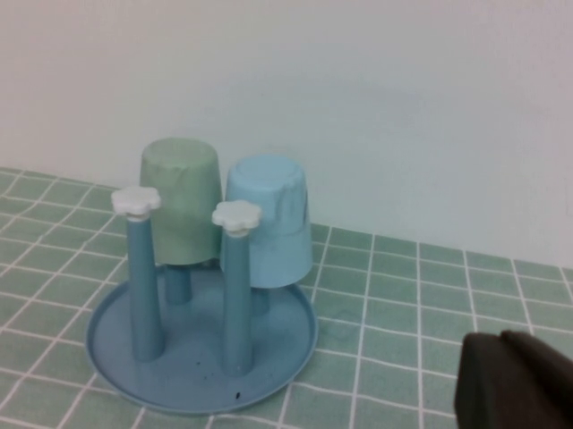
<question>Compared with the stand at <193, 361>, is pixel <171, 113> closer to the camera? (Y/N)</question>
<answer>N</answer>
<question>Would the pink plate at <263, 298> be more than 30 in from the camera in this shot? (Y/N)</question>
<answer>The camera can't see the pink plate from here.</answer>
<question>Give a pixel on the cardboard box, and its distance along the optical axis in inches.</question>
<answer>I don't see any cardboard box in this image.</answer>
